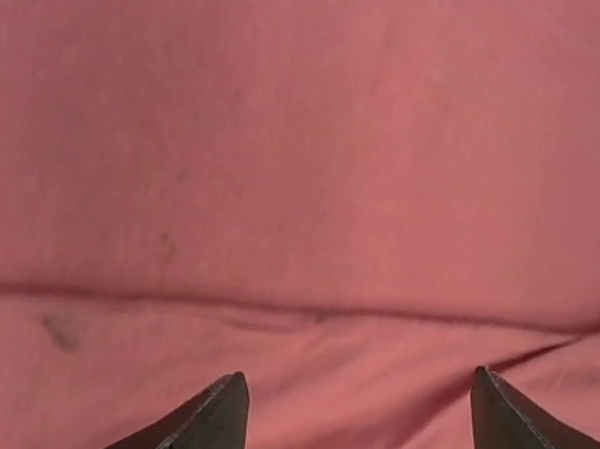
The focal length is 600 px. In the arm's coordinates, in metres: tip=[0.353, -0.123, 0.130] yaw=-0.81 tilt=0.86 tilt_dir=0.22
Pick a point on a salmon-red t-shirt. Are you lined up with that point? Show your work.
Salmon-red t-shirt: at (325, 143)
Where the gripper would land if lowered straight down: (215, 318)
Gap right in the picture ≈ 0.051 m
Gap up in the picture ≈ 0.073 m
Picture right, in the arm's axes = (cos(yaw), sin(yaw)) = (cos(-0.81), sin(-0.81)) = (0.689, -0.724)
Picture up, in the arm's axes = (-sin(yaw), cos(yaw)) = (0.724, 0.689)
Move = gap right × picture right + gap up × picture up = 0.051 × (0.689, -0.724) + 0.073 × (0.724, 0.689) = (0.088, 0.013) m
Target = tip + move = (0.353, -0.123) + (0.088, 0.013) = (0.441, -0.110) m
Distance to move = √(0.088² + 0.013²) = 0.089 m
Lined up (within 0.02 m)? 0.089 ≥ 0.02, so no
